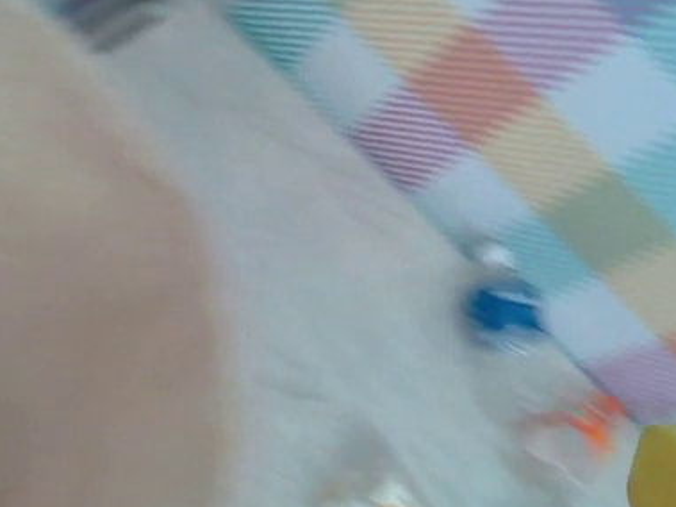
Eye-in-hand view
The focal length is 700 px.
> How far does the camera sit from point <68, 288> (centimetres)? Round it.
About 26 cm from the camera.
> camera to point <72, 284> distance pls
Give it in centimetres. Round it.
Maybe 26 cm.
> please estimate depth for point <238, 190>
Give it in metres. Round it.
It's roughly 0.59 m from the lens.
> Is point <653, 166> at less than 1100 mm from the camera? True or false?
true
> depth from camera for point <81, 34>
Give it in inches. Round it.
Somewhere near 23 in.
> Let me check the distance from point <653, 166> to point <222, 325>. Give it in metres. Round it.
approx 0.51 m
